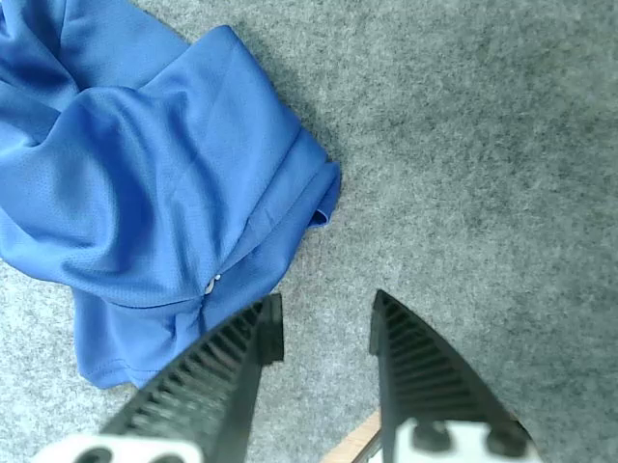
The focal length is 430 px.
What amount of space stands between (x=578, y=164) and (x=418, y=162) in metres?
0.077

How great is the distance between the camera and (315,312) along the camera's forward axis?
0.244 m

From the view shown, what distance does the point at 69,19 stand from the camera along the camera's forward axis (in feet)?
0.723

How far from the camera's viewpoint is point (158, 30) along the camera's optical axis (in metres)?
0.223

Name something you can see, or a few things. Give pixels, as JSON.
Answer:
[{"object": "crumpled blue mesh shirt", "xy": [146, 184]}]

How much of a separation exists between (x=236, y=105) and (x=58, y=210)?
0.089 m

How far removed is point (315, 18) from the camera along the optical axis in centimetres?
21.7

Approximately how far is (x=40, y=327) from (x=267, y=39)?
0.712ft

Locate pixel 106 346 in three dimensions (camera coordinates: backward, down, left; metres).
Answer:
(-0.244, 0.064, 0.112)

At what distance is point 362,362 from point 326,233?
75mm

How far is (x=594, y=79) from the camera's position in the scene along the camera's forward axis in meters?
0.207

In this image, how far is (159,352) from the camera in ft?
0.700

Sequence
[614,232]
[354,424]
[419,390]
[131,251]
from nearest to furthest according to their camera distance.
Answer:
[419,390]
[131,251]
[614,232]
[354,424]

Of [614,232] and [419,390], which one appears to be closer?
[419,390]

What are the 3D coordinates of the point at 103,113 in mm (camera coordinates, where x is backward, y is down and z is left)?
(-209, -57, 97)

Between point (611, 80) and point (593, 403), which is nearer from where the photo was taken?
point (611, 80)

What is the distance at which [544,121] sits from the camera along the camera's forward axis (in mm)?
214

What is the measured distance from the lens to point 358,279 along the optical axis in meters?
0.238
